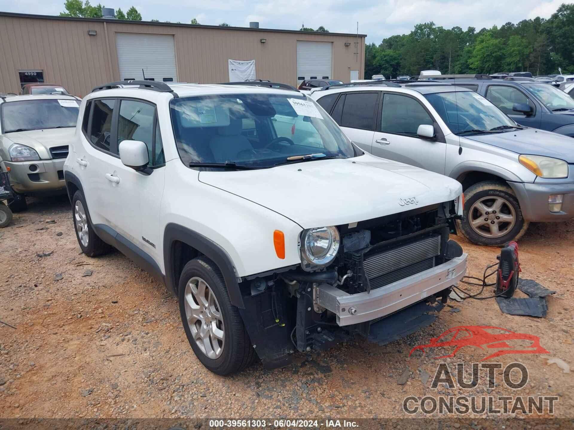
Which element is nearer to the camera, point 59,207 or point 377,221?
point 377,221

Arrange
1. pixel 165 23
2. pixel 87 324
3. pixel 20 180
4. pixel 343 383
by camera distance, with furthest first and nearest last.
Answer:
pixel 165 23, pixel 20 180, pixel 87 324, pixel 343 383

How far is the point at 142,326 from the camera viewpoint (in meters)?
3.71

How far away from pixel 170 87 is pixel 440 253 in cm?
260

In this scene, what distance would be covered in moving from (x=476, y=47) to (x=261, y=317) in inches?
3305

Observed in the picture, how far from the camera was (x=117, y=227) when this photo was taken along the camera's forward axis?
4.08 m

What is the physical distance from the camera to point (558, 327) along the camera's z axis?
11.6 ft

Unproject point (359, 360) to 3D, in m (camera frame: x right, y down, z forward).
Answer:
(0.54, 1.08, 3.18)

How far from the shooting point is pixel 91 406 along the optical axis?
9.14 feet

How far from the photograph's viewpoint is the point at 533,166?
489cm

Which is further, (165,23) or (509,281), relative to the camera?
(165,23)

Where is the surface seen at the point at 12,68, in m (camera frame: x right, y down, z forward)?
(-12.48, -6.66, 19.44)

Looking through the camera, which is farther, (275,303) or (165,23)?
(165,23)

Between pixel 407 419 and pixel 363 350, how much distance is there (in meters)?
0.71

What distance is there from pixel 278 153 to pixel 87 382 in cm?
219

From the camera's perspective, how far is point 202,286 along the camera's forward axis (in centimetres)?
294

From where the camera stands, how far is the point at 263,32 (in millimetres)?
25734

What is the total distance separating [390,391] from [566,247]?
375 centimetres

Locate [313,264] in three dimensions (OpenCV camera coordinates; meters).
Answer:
(0.15, 0.28, 2.46)

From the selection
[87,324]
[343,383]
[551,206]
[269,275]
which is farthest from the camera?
[551,206]

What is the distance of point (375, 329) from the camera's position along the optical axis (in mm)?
2812

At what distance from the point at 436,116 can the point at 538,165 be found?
142 cm

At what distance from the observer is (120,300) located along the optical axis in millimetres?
4184
